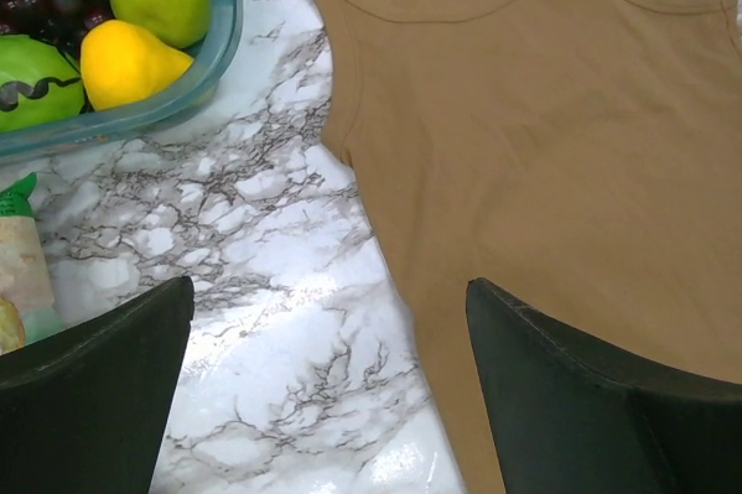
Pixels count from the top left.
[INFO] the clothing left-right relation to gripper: right
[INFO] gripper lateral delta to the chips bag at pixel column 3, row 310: left: 0.201 metres
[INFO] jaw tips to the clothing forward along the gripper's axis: 0.226 metres
